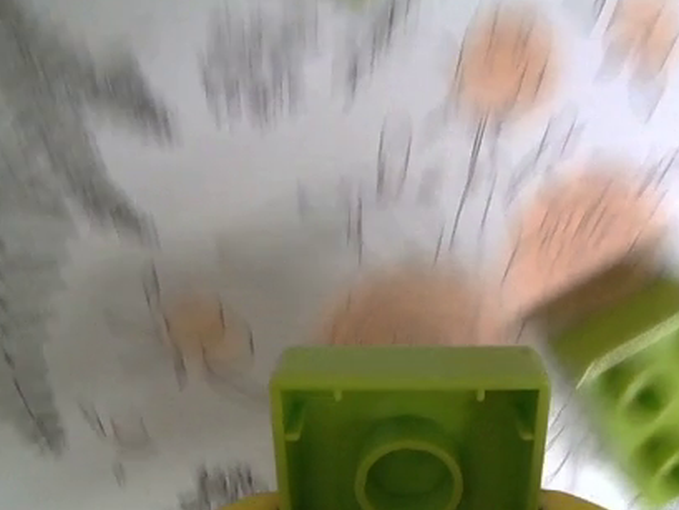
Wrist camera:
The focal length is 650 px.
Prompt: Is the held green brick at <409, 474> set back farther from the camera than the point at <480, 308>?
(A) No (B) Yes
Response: (A) No

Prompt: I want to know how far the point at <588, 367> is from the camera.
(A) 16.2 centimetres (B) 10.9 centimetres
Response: (B) 10.9 centimetres

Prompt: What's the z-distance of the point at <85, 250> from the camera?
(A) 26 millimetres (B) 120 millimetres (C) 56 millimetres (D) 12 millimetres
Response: (B) 120 millimetres

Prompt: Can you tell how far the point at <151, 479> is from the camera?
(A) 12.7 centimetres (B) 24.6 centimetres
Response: (A) 12.7 centimetres

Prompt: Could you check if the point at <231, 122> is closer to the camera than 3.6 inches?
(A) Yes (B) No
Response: (B) No

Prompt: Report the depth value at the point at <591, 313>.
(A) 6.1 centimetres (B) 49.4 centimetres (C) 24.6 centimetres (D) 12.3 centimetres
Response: (D) 12.3 centimetres

